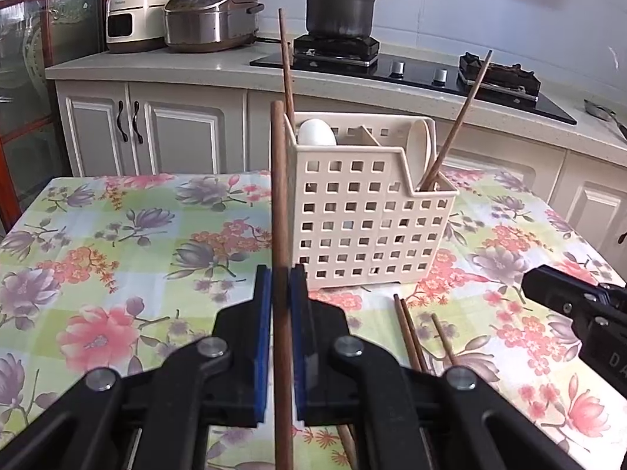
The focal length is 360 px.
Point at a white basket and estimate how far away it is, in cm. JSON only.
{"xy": [362, 221], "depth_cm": 29.2}
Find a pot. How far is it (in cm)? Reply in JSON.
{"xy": [339, 6], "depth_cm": 84.7}
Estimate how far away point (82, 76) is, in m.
0.970
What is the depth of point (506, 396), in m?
0.216
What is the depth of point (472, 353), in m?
0.259
